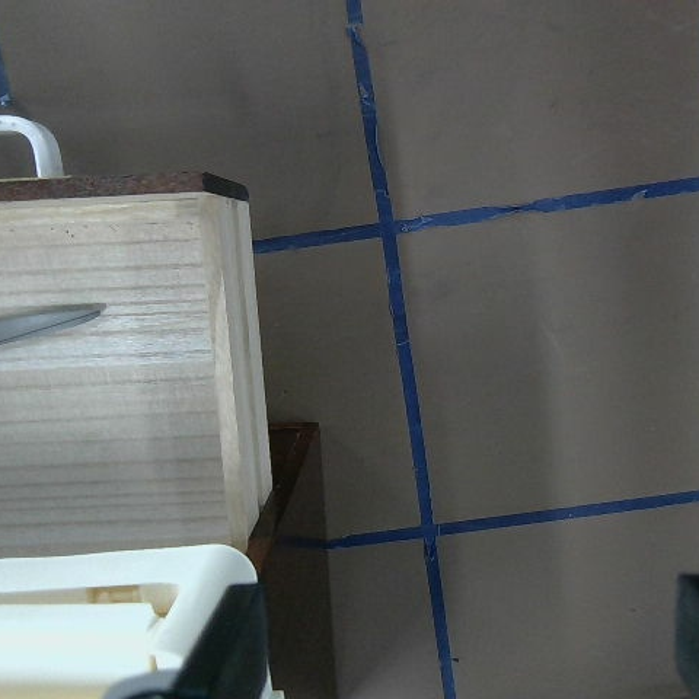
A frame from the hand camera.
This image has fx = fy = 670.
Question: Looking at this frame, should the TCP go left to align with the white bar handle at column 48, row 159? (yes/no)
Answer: Yes

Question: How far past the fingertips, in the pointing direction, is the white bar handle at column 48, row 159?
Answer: Approx. 177 millimetres

